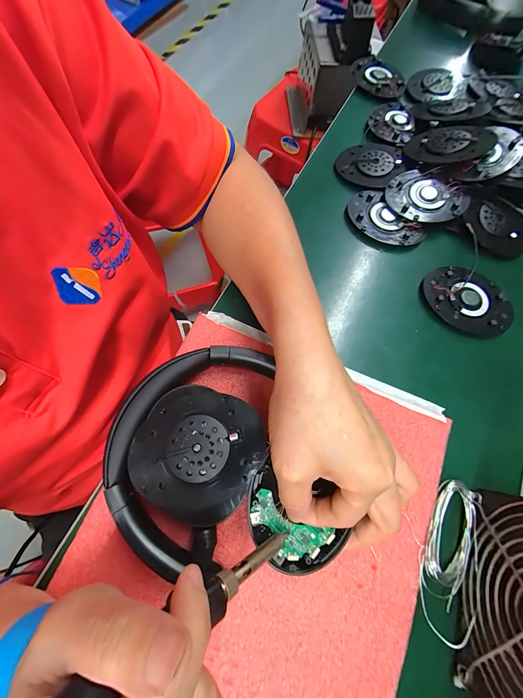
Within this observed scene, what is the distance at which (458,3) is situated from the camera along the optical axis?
0.410 metres

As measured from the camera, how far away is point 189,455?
0.179 metres

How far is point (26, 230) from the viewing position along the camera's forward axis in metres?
0.156

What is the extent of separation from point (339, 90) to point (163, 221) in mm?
669

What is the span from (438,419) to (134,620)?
238 millimetres

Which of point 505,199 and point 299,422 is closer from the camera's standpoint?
point 299,422

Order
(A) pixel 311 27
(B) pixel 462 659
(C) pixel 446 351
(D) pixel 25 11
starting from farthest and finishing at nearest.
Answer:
(A) pixel 311 27
(C) pixel 446 351
(B) pixel 462 659
(D) pixel 25 11

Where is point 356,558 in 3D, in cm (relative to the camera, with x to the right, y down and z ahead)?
(6.7, 14.9, 19.9)

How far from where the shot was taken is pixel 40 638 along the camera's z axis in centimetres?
9.9

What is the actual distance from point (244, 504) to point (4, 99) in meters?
0.267

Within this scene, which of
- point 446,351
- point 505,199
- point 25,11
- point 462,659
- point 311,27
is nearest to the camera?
point 25,11

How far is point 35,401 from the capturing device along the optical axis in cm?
20.2

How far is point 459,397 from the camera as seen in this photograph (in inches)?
9.71

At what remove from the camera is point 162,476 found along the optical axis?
18.0cm

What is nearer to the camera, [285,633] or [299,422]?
[299,422]

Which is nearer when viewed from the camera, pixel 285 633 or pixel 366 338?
pixel 285 633

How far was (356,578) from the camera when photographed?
195 mm

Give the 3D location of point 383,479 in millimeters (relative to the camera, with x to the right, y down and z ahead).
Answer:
(64, 68, 147)

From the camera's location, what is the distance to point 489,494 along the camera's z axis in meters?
0.211

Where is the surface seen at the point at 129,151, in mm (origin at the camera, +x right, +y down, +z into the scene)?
(-88, -131, 186)

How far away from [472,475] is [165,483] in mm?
237

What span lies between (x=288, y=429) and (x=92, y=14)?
0.795 feet

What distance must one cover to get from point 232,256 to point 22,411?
0.192 metres
